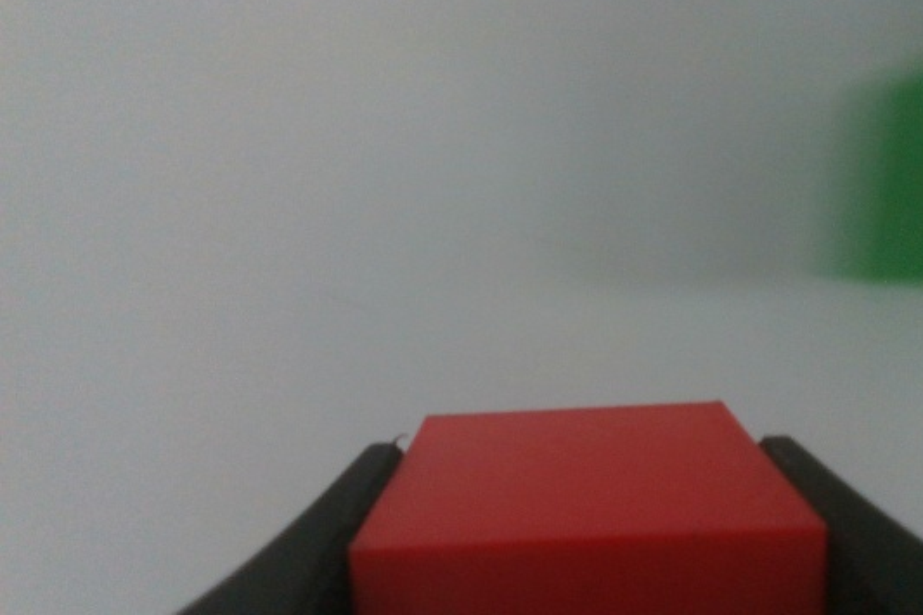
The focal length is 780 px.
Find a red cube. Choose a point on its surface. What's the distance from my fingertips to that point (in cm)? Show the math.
Where the fingertips would meet: pixel (587, 495), depth ~ 11.9 cm
Red cube: pixel (606, 510), depth ~ 9.8 cm
Forward = object depth - fingertip depth = 9.8 - 11.9 = -2.1 cm
Right of the fingertips ~ 0.2 cm
Down from the fingertips ~ -0.3 cm
Distance = sqrt(forward**2 + right**2 + down**2) = sqrt((-2.1)**2 + 0.2**2 + (-0.3)**2) = 2.1 cm
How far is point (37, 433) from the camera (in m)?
0.205
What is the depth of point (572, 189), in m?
0.207
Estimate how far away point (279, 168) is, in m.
0.203
